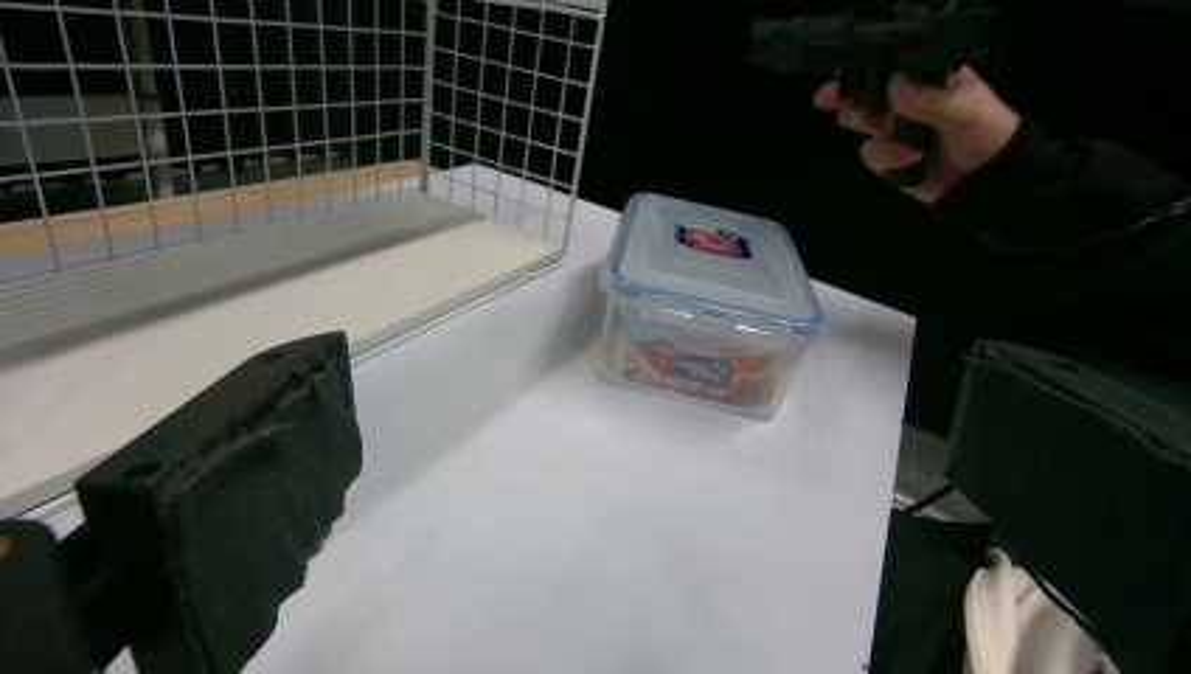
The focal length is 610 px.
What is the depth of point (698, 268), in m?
0.359
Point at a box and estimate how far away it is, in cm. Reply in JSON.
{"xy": [709, 299], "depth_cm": 32.6}
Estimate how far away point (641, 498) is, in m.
0.282
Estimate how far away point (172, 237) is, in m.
0.430
